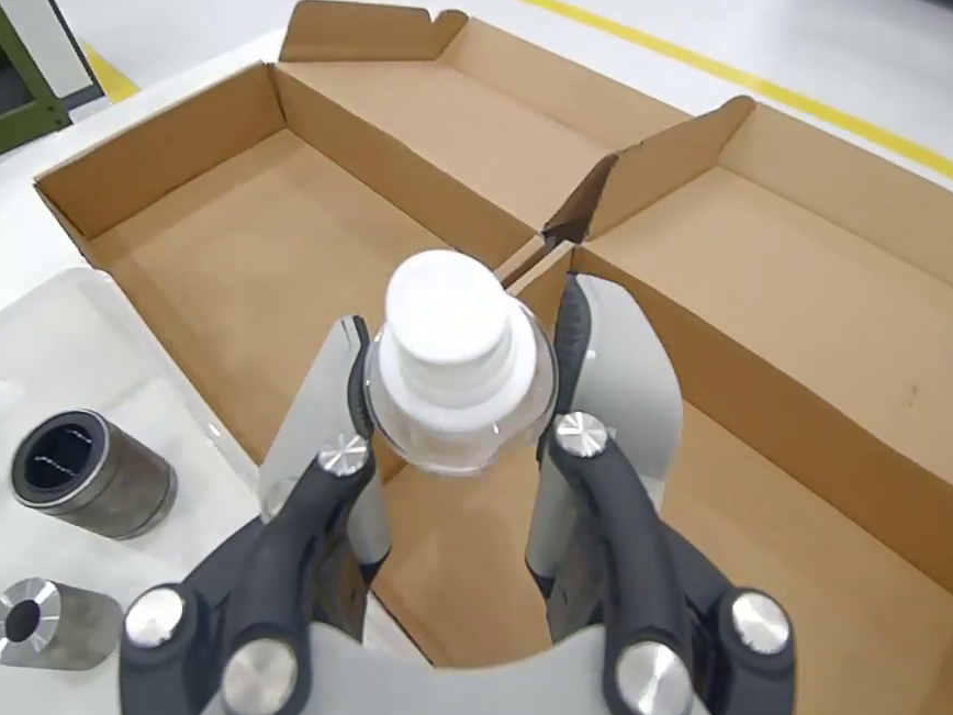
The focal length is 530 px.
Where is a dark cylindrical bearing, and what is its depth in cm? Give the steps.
Location: (56, 456)
Endpoints: (20, 444), (171, 501)
Size in pixels = sqrt((171 - 20)^2 + (501 - 444)^2) = 161 px
Physical size: about 8.1 cm
Depth = focal length * physical size / size in pixels = 530 * 8.1 / 161 = 26.7 cm
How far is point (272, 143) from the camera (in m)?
0.49
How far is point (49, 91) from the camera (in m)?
0.81
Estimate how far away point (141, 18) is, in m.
1.93
